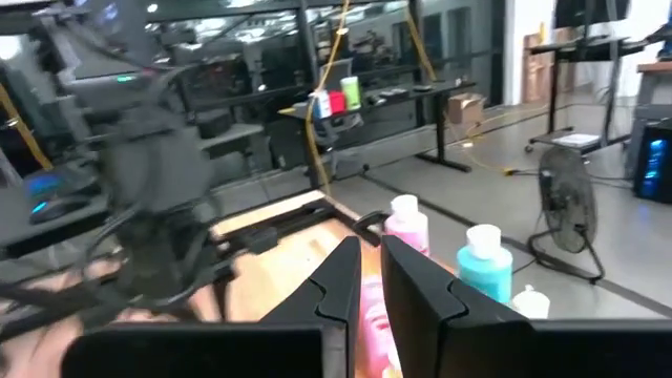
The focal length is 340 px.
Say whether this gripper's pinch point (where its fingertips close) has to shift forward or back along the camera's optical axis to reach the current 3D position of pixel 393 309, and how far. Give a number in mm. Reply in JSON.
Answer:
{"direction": "back", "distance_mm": 20}

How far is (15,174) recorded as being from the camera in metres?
2.80

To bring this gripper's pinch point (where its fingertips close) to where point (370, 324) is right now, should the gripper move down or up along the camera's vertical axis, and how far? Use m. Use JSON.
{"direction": "down", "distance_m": 0.139}

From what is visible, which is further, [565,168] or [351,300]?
[565,168]

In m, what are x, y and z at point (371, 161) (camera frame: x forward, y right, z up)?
(3.653, 0.305, 0.289)

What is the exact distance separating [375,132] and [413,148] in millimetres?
538

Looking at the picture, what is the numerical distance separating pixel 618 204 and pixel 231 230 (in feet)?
8.13

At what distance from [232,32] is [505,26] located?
358.2cm

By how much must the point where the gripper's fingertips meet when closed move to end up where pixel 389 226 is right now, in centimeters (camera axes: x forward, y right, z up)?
(30.7, 4.6, -2.8)

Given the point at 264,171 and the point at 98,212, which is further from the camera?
the point at 264,171

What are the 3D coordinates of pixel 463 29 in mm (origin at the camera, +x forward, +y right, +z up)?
(4400, 1572, 2059)

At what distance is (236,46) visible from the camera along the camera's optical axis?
3411mm

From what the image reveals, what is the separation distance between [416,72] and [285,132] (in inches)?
70.93

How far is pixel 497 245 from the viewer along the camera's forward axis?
32.3cm

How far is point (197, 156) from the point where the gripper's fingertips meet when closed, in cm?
21.0

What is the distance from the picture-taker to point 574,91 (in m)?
4.15

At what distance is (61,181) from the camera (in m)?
1.01

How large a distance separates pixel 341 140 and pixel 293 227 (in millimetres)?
3290

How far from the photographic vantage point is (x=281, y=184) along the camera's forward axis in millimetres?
3388

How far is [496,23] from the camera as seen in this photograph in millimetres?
4560

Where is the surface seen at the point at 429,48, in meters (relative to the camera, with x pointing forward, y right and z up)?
(4.276, 1.100, 1.758)

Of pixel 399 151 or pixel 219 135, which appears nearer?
pixel 219 135

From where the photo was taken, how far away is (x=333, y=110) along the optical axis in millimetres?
2316

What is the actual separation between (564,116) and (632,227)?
2125 millimetres

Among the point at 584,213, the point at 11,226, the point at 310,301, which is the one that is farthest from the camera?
the point at 584,213

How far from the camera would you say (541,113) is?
14.133ft

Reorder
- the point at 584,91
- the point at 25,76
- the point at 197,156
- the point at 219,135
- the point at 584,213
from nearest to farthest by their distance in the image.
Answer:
1. the point at 197,156
2. the point at 219,135
3. the point at 584,213
4. the point at 25,76
5. the point at 584,91
